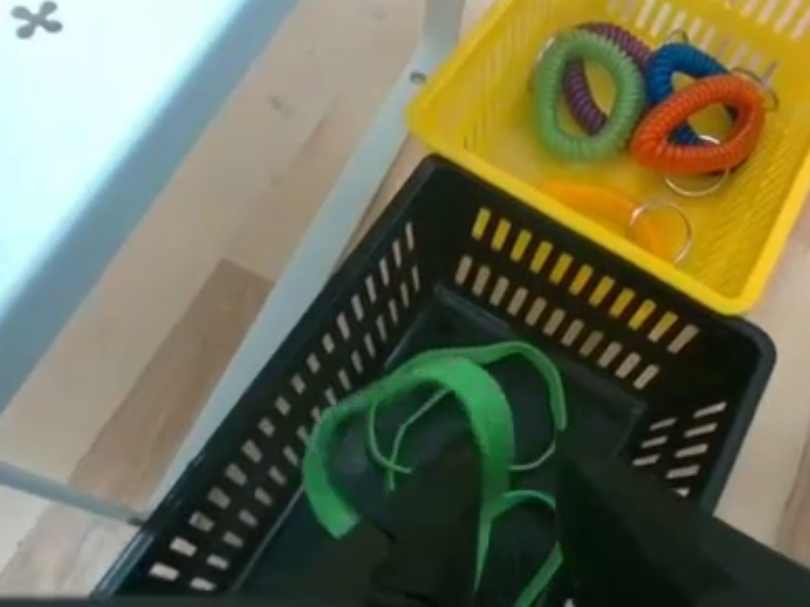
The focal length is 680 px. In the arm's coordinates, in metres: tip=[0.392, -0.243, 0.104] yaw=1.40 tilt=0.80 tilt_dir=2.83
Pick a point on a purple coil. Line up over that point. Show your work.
Purple coil: pixel (587, 113)
Going straight down, the gripper lands at: (442, 550)
Error right in the picture: about 0.052 m
Error up in the picture: about 0.162 m
Picture right, in the arm's axes = (cos(yaw), sin(yaw)) = (cos(1.40), sin(1.40)) = (0.170, 0.985)
Picture up, in the arm's axes = (-sin(yaw), cos(yaw)) = (-0.985, 0.170)
Move = error right * picture right + error up * picture up = 0.052 * (0.170, 0.985) + 0.162 * (-0.985, 0.170) = (-0.151, 0.079) m
Goal = tip + move = (0.392, -0.243) + (-0.151, 0.079) = (0.241, -0.164) m
Length of the move = sqrt((-0.151)^2 + 0.079^2) = 0.170 m
Lined up to begin with (within 0.02 m)? 0.170 >= 0.02, so no
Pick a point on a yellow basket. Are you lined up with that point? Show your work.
Yellow basket: pixel (781, 15)
Going straight down, the gripper lands at: (442, 550)
Error right in the picture: about 0.123 m
Error up in the picture: about 0.194 m
Picture right, in the arm's axes = (cos(yaw), sin(yaw)) = (cos(1.40), sin(1.40)) = (0.170, 0.985)
Picture up, in the arm's axes = (-sin(yaw), cos(yaw)) = (-0.985, 0.170)
Move = error right * picture right + error up * picture up = 0.123 * (0.170, 0.985) + 0.194 * (-0.985, 0.170) = (-0.170, 0.154) m
Goal = tip + move = (0.392, -0.243) + (-0.170, 0.154) = (0.222, -0.089) m
Length of the move = sqrt((-0.170)^2 + 0.154^2) = 0.229 m
Lined up (within 0.02 m)? 0.229 >= 0.02, so no
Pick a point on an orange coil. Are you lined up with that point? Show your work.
Orange coil: pixel (717, 90)
Going straight down, the gripper lands at: (442, 550)
Error right in the picture: about 0.095 m
Error up in the picture: about 0.160 m
Picture right, in the arm's axes = (cos(yaw), sin(yaw)) = (cos(1.40), sin(1.40)) = (0.170, 0.985)
Picture up, in the arm's axes = (-sin(yaw), cos(yaw)) = (-0.985, 0.170)
Move = error right * picture right + error up * picture up = 0.095 * (0.170, 0.985) + 0.160 * (-0.985, 0.170) = (-0.141, 0.121) m
Goal = tip + move = (0.392, -0.243) + (-0.141, 0.121) = (0.251, -0.122) m
Length of the move = sqrt((-0.141)^2 + 0.121^2) = 0.186 m
Lined up (within 0.02 m)? 0.186 >= 0.02, so no
